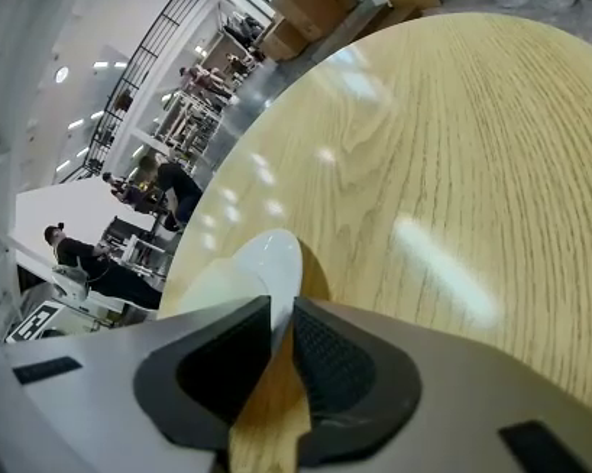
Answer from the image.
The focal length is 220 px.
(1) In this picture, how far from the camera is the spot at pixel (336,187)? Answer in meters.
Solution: 0.158m or so.
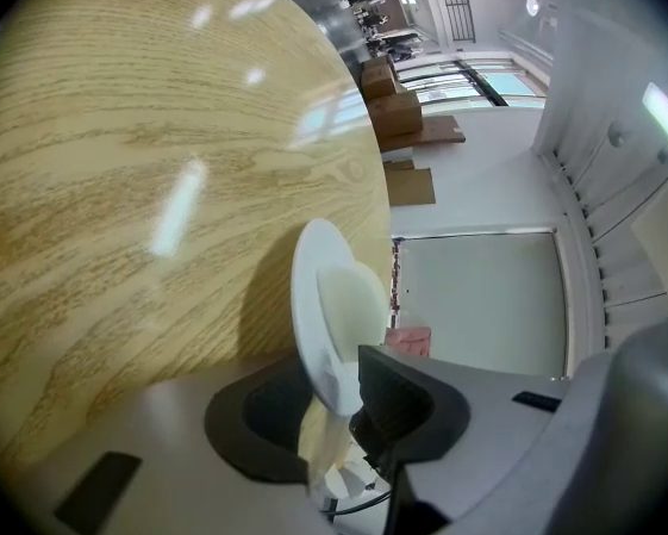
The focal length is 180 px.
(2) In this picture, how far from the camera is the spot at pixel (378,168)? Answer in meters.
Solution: 0.326m or so.
